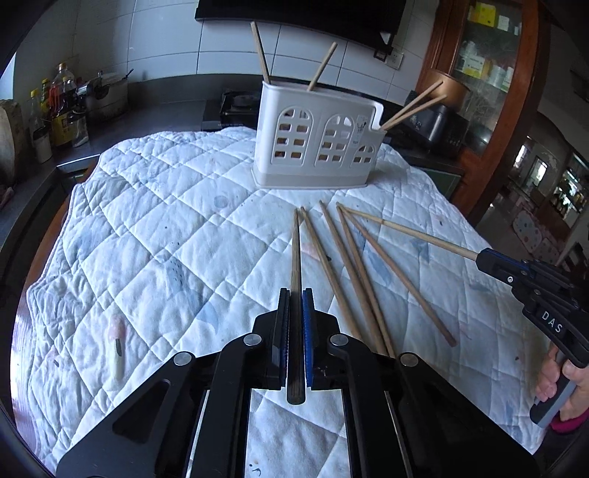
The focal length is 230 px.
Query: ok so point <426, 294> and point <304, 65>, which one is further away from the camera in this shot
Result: Point <304, 65>.
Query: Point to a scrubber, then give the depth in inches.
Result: Not in frame.
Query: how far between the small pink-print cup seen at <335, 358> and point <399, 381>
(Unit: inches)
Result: Small pink-print cup not visible.
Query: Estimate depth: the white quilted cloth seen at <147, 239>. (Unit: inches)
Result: Approx. 8.2 inches.
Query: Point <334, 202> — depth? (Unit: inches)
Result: Approx. 12.6 inches.
